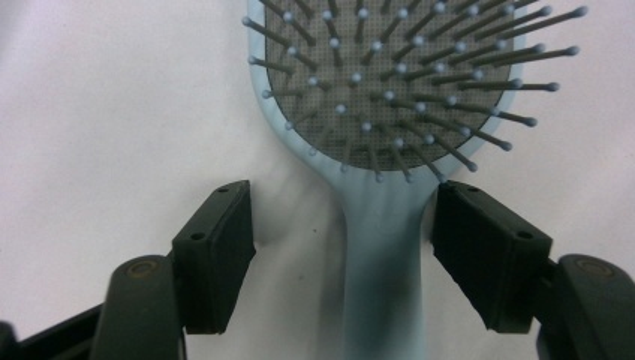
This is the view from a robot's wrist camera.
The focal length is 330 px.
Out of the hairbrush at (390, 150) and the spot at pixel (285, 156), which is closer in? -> The hairbrush at (390, 150)
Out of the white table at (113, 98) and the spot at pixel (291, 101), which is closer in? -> The spot at pixel (291, 101)
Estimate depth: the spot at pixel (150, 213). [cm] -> 10.9 centimeters
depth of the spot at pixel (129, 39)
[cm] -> 10.2 centimeters
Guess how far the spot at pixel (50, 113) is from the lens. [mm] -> 106 millimeters
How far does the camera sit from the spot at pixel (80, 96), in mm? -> 105 millimeters
